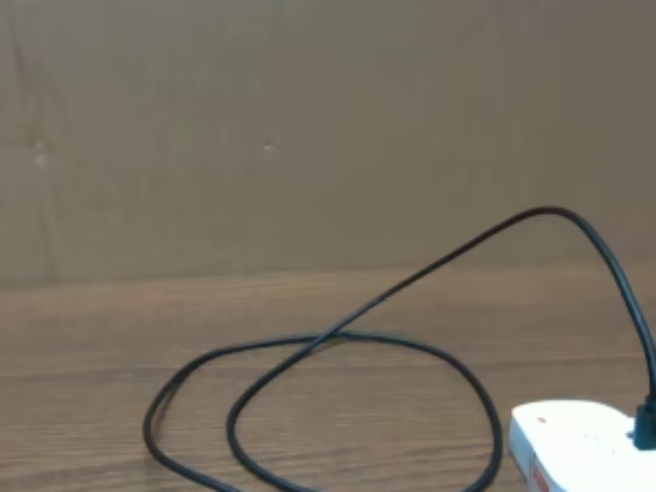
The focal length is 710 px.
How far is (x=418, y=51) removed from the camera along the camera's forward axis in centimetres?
58.6

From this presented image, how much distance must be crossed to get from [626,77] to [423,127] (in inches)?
6.59

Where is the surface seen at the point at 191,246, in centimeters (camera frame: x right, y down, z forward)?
(-12.1, 0.0, 62.0)

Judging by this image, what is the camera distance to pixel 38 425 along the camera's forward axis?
419mm

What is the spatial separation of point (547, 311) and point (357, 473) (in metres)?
0.246

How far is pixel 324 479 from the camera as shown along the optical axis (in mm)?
375

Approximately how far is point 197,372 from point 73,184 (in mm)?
221

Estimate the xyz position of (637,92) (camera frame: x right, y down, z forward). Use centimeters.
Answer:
(25.1, -12.4, 61.5)

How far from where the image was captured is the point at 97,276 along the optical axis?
24.44 inches

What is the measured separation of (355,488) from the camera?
370 millimetres

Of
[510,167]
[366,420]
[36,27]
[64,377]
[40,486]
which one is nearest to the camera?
[40,486]

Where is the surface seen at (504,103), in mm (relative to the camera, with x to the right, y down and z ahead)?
(142, -115, 606)

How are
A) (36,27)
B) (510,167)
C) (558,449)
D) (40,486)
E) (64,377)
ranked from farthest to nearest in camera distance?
(510,167)
(36,27)
(64,377)
(40,486)
(558,449)

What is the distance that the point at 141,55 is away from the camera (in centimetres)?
56.4

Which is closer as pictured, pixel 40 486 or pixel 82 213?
pixel 40 486

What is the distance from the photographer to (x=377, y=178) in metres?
0.616

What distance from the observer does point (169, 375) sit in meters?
0.474

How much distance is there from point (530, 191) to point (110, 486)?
0.432 metres

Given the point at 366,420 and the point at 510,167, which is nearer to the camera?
the point at 366,420

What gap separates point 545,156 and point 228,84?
0.273 meters

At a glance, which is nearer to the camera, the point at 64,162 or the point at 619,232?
the point at 64,162

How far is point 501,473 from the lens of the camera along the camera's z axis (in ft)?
1.257

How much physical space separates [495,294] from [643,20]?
0.799 ft
